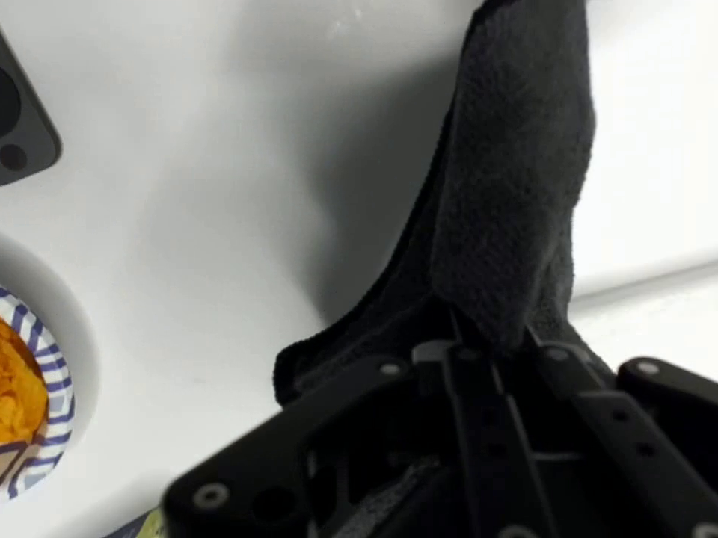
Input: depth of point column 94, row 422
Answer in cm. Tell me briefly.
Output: Measured from the camera, point column 94, row 422 is 33.5 cm away.
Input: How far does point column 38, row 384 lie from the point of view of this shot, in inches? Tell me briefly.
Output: Measured from the camera, point column 38, row 384 is 11.6 in away.
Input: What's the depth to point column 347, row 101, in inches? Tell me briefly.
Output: In camera coordinates, point column 347, row 101 has a depth of 11.5 in.
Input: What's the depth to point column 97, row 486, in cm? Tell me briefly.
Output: Seen from the camera, point column 97, row 486 lies at a depth of 34.8 cm.
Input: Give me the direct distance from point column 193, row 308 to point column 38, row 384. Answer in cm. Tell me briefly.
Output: The real-world distance between point column 193, row 308 and point column 38, row 384 is approximately 8.6 cm.
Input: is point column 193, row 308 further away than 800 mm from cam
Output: nope
